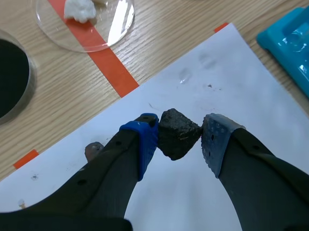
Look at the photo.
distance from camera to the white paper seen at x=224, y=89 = 19.9 cm.
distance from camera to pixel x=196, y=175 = 17.8 cm.
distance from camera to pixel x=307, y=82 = 19.7 cm.
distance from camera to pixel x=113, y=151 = 9.6 cm.
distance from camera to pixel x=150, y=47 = 20.1 cm.
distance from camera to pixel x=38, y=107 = 17.7 cm.
